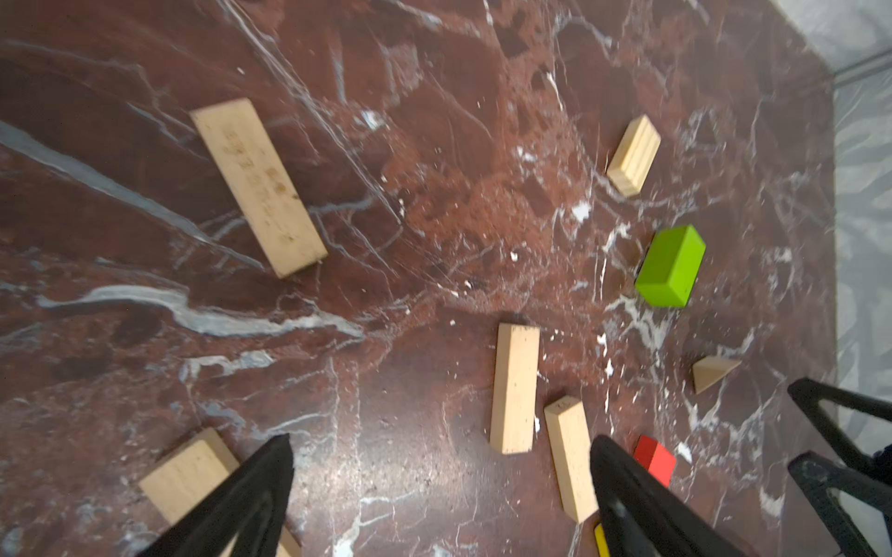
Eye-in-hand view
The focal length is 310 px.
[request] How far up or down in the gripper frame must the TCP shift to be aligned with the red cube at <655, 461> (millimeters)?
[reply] Down 155 mm.
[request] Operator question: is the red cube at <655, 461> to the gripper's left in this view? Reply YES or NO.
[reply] NO.
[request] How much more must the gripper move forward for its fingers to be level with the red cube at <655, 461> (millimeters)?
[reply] About 104 mm.
